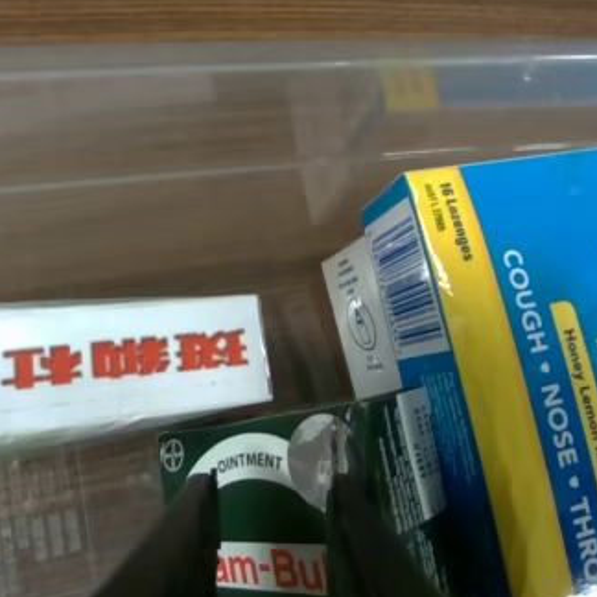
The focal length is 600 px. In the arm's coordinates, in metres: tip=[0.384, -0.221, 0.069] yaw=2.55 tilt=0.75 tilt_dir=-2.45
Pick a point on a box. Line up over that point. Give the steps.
Box: pixel (577, 317)
Where the gripper would land: (203, 481)
Offset right in the picture ≈ 0.058 m
Offset up in the picture ≈ 0.033 m
Picture right, in the arm's axes = (cos(yaw), sin(yaw)) = (cos(2.55), sin(2.55)) = (-0.830, 0.558)
Picture up, in the arm's axes = (-sin(yaw), cos(yaw)) = (-0.558, -0.830)
Move = offset right × picture right + offset up × picture up = 0.058 × (-0.830, 0.558) + 0.033 × (-0.558, -0.830) = (-0.067, 0.005) m
Goal = tip + move = (0.384, -0.221) + (-0.067, 0.005) = (0.317, -0.216) m
Distance to move = √((-0.067)² + 0.005²) = 0.067 m
Lined up before the move (within 0.02 m)? 0.067 ≥ 0.02, so no
